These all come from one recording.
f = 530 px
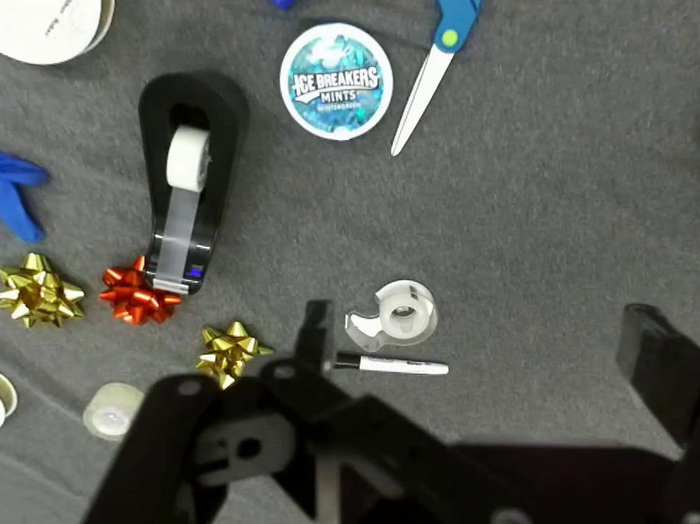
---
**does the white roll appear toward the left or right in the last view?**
left

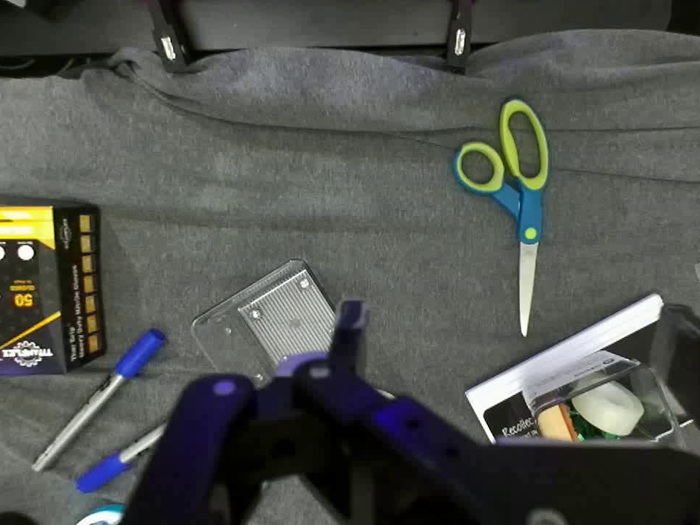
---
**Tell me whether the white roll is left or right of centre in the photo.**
right

